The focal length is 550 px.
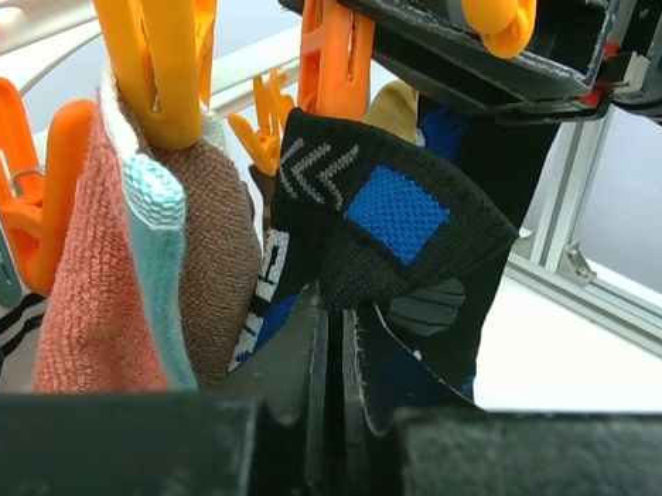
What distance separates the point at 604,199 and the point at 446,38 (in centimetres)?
76.6

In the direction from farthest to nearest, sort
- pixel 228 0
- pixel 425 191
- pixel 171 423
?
pixel 228 0 > pixel 425 191 > pixel 171 423

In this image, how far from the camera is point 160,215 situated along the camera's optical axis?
92mm

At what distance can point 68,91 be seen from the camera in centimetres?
53.1

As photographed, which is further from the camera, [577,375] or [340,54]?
[577,375]

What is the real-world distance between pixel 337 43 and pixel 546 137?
87mm

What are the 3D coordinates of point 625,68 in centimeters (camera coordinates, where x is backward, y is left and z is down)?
(-14.7, -8.0, -4.9)

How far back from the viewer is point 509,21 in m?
0.131

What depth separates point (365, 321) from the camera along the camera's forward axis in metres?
0.114

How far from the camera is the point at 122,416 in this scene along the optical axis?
34 mm

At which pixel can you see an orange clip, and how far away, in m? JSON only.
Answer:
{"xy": [328, 43], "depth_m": 0.145}

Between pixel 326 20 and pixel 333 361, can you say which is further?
pixel 326 20

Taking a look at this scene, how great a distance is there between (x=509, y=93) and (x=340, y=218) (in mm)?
68

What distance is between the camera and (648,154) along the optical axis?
0.747m

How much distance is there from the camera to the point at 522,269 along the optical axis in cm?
76.0

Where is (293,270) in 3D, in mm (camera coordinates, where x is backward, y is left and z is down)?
(-138, 9, 6)

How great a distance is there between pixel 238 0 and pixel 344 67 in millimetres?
519

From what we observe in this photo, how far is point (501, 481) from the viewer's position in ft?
0.103
